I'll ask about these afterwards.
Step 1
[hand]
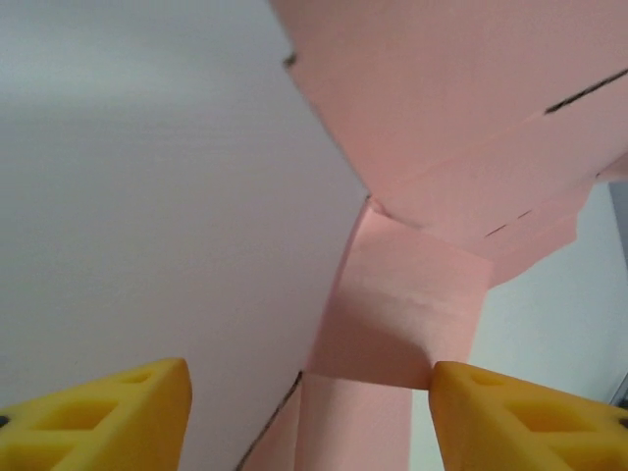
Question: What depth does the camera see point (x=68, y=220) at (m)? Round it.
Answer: 0.14 meters

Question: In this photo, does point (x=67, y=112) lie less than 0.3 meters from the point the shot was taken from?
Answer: Yes

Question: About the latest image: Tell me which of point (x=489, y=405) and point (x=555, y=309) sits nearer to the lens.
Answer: Point (x=489, y=405)

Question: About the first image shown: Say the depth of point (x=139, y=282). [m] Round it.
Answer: 0.15 meters

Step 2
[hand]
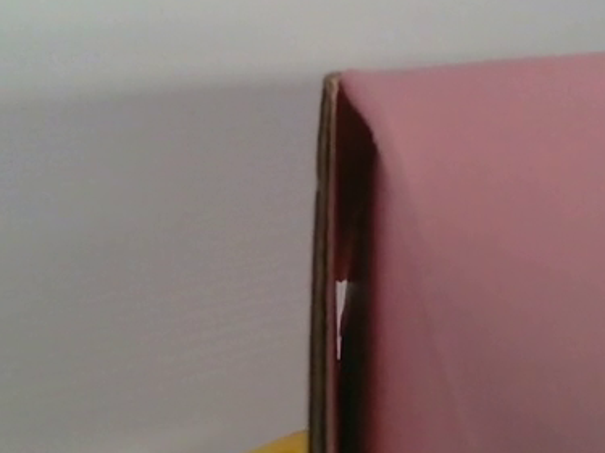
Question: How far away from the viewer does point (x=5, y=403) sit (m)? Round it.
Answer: 0.20 meters

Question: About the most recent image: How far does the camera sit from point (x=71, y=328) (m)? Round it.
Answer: 0.22 meters

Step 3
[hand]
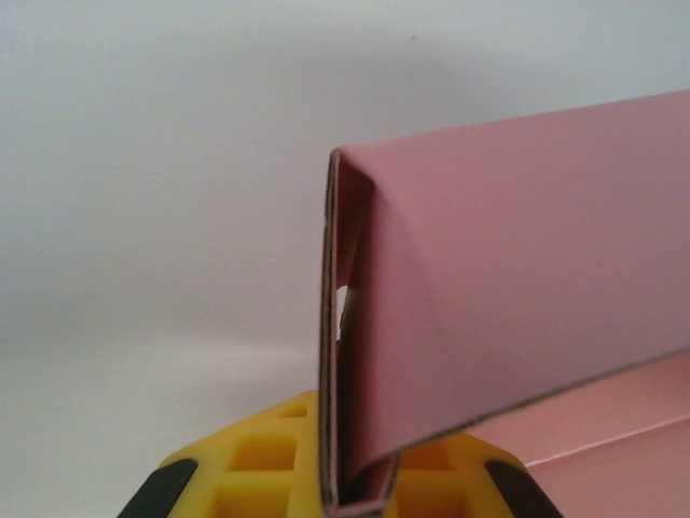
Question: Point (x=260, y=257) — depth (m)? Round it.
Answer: 0.21 meters

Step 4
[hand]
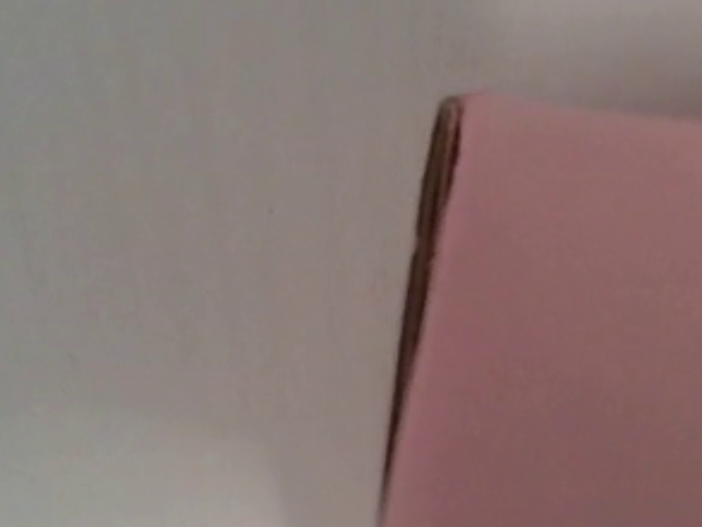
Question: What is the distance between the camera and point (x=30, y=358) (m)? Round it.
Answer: 0.11 meters

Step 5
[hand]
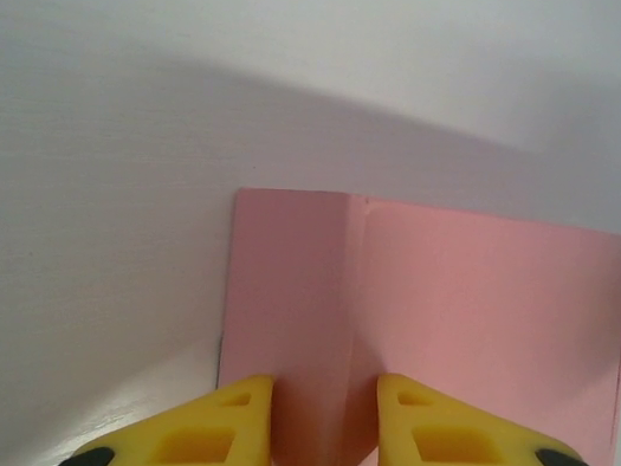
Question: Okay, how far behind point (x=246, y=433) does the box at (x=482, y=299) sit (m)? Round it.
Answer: 0.05 meters

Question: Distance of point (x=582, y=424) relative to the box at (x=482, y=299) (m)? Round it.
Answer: 0.08 meters

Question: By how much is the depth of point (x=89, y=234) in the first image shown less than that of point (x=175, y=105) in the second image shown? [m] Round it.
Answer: 0.14 meters

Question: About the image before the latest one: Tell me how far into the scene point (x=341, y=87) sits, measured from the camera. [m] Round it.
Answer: 0.08 meters

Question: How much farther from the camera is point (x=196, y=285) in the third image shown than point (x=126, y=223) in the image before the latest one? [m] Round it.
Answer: 0.10 meters

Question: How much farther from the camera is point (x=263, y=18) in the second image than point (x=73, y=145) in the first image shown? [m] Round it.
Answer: 0.18 meters

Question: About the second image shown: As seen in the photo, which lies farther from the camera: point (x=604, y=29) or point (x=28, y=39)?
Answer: Point (x=604, y=29)

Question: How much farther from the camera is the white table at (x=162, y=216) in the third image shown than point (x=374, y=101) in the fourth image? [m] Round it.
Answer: 0.12 meters

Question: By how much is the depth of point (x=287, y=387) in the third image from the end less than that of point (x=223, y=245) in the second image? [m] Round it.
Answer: 0.06 meters

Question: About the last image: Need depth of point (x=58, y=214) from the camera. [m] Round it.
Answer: 0.09 meters

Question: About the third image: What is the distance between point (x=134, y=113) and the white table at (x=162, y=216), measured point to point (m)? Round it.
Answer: 0.05 meters

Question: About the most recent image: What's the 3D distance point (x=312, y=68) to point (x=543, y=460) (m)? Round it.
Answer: 0.10 meters

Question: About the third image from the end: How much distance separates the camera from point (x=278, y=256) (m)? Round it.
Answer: 0.21 meters

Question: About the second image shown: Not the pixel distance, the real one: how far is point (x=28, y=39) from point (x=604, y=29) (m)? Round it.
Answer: 0.36 meters

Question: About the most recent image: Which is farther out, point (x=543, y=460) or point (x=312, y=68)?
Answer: Point (x=312, y=68)

